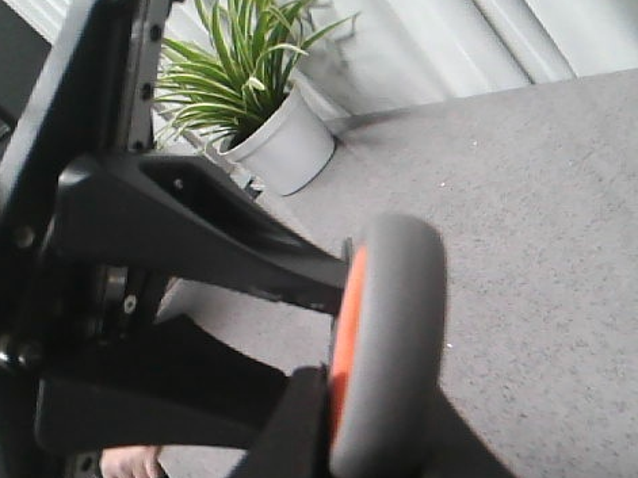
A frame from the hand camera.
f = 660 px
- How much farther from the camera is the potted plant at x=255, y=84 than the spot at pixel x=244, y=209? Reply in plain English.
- The difference in camera distance, the potted plant at x=255, y=84 minus the spot at pixel x=244, y=209, is 0.883m.
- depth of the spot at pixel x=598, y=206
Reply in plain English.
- The distance from the camera to the spot at pixel x=598, y=206 comes out to 0.576m.
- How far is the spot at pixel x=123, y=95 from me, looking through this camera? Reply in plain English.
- The estimated depth of the spot at pixel x=123, y=95 from the camera is 0.174m.
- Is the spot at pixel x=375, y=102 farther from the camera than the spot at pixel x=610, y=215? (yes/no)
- yes
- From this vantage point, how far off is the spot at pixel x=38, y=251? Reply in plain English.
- In camera coordinates, the spot at pixel x=38, y=251 has a depth of 0.177m.
